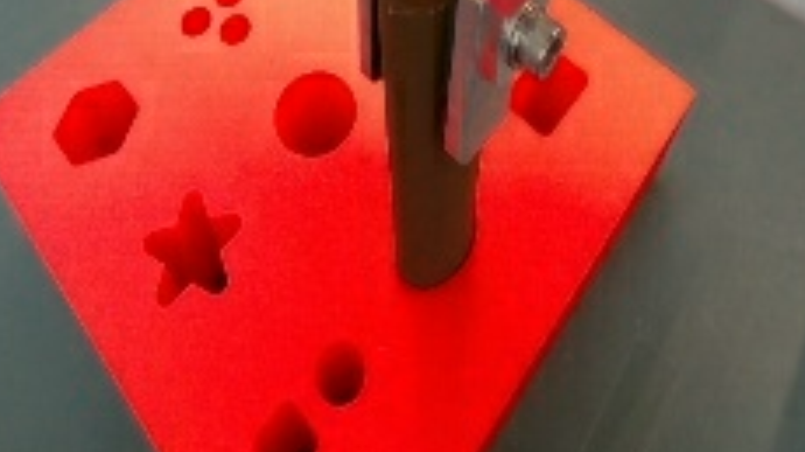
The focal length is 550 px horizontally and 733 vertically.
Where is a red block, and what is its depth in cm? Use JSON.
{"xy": [320, 415], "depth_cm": 18.3}
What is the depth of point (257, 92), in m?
0.240
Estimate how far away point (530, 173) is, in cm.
22.1
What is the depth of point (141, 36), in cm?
25.6
